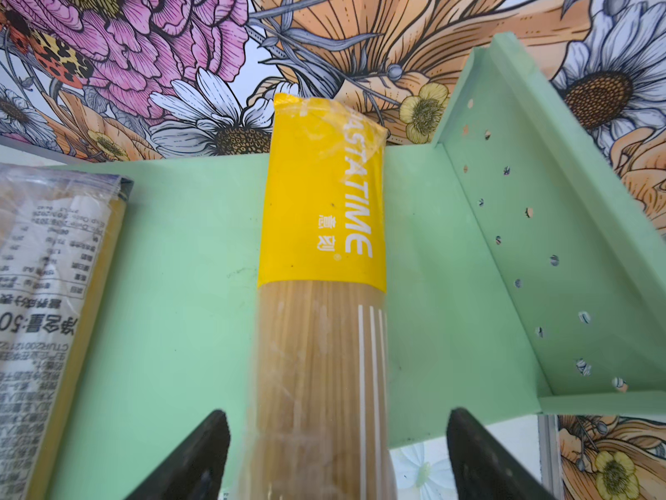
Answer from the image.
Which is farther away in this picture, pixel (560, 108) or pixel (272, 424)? pixel (560, 108)
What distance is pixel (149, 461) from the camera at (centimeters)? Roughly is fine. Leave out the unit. 13
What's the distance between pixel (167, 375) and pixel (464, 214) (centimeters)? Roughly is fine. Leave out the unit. 21
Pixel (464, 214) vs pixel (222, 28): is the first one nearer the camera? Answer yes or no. Yes.
